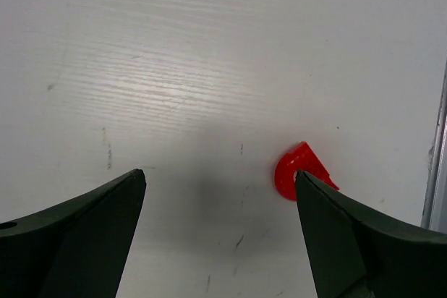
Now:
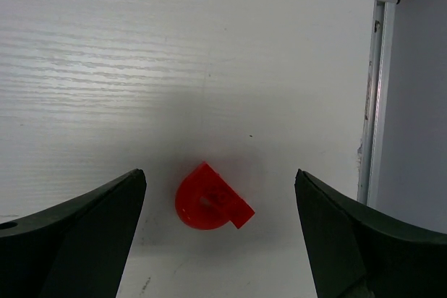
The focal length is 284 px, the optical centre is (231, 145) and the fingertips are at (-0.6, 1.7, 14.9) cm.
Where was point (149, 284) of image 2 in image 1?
[242, 242]
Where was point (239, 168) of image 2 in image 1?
[329, 150]
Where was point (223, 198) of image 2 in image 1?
[315, 172]
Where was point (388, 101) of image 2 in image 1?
out of view
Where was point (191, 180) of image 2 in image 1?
[291, 155]
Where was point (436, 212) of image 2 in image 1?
out of view
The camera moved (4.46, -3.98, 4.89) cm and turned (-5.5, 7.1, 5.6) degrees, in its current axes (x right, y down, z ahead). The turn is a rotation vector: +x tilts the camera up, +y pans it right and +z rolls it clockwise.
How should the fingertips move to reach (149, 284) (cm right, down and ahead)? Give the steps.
In image 1: (242, 242)
Lens distortion: small
Corrected for the turn = (242, 242) rotated by (5.5, -7.1, -5.6) degrees = (215, 213)
Disparity in y = 213 - 284 = -71 px
Pixels from centre = 213 - 145 = 68 px
Depth = (focal length * move down - pixels from centre * move ahead) / disparity = (284 * (-3.98) - 68 * 4.89) / (-71) = (-1130.32 - 332.52) / (-71) = -1462.84 / (-71) = 20.6 cm
Right of the camera = (x - centre x) * depth / focal length = (149 - 231) * 20.6 / 284 = -5.9 cm
Down from the camera = (y - centre y) * depth / focal length = (284 - 145) * 20.6 / 284 = 10.1 cm
From the fingertips = (right, down, depth) - fingertips = (-5.9, 10.1, 20.6) - (-0.6, 1.7, 14.9) = (-5.3, 8.4, 5.7) cm
Between the fingers? no
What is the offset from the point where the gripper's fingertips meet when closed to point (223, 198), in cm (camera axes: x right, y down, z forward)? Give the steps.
In image 1: (315, 172)
Lens distortion: small
Corrected for the turn = (315, 172) rotated by (5.5, -7.1, -5.6) degrees = (279, 138)
Disparity in y = 138 - 198 = -60 px
Pixels from centre = 138 - 145 = -7 px
Depth = (focal length * move down - pixels from centre * move ahead) / disparity = (284 * (-3.98) - (-7) * 4.89) / (-60) = (-1130.32 - (-34.23)) / (-60) = -1096.09 / (-60) = 18.3 cm
Right of the camera = (x - centre x) * depth / focal length = (223 - 231) * 18.3 / 284 = -0.5 cm
Down from the camera = (y - centre y) * depth / focal length = (198 - 145) * 18.3 / 284 = 3.4 cm
From the fingertips = (right, down, depth) - fingertips = (-0.5, 3.4, 18.3) - (-0.6, 1.7, 14.9) = (0.1, 1.7, 3.4) cm
Between the fingers? no
